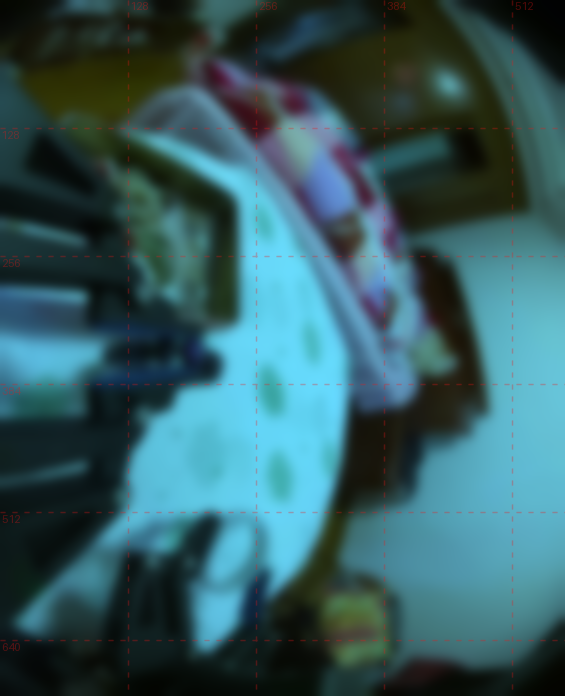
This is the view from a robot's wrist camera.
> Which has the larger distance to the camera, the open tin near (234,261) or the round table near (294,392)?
It would be the round table.
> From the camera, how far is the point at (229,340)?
28.7 cm.
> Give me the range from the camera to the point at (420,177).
Maybe 245.9 cm.
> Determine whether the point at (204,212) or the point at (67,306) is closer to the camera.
Should be the point at (67,306).
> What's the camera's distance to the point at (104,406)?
6.7 cm.
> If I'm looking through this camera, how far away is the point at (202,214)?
26.9 cm, roughly.
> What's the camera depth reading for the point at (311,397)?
Close to 38.8 cm.
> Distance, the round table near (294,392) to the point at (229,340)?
They're about 12.7 cm apart.
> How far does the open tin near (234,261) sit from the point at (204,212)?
Estimated: 8.2 cm.
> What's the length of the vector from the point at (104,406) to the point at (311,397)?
~34.4 cm
